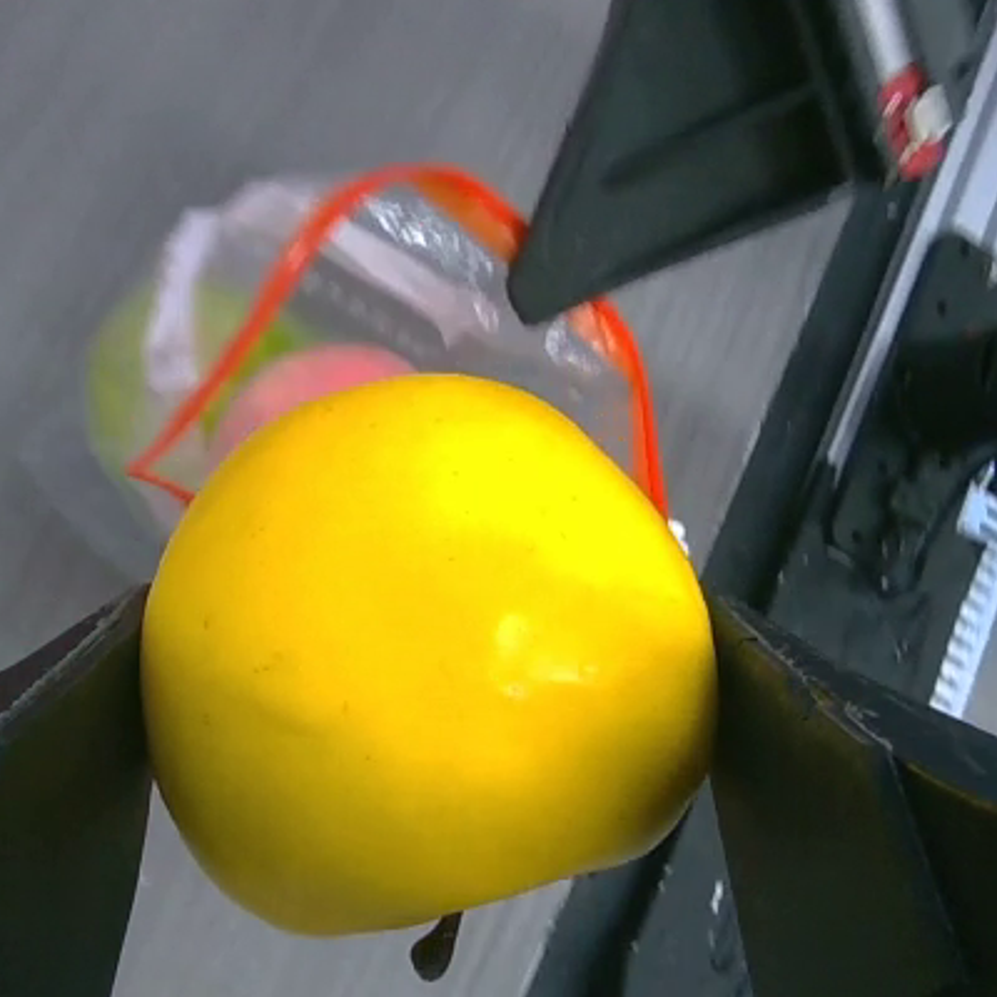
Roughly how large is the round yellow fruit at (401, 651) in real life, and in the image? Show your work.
Physical span ≈ 7.1 cm
Endpoints: (147, 729), (688, 564)
Span in the image = √((688 − 147)² + (729 − 564)²) = 566 px
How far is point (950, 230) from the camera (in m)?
0.542
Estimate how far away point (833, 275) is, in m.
0.527
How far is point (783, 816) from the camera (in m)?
0.102
